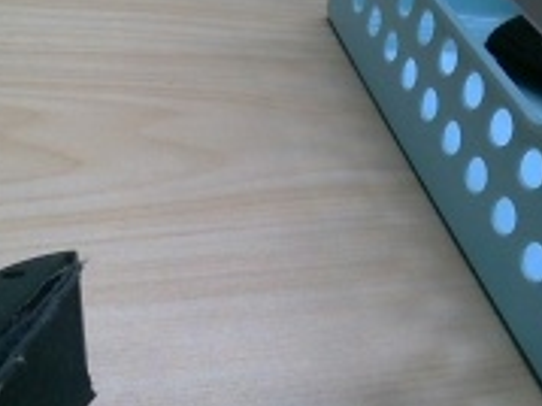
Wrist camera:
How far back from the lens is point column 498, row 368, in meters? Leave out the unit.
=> 0.160
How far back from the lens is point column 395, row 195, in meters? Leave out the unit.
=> 0.200
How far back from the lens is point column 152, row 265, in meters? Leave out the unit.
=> 0.162
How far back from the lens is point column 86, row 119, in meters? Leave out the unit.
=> 0.196
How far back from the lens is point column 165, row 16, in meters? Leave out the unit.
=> 0.247
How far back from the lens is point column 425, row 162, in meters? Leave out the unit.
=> 0.199
